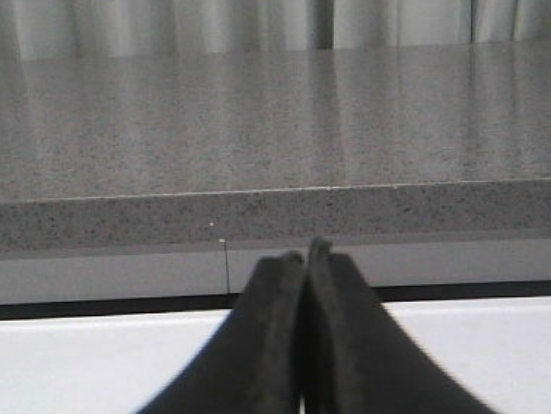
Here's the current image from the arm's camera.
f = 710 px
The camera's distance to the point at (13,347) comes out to 53.3 centimetres.
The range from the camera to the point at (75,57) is 116.3 centimetres.
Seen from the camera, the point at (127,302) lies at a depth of 56.6 centimetres.
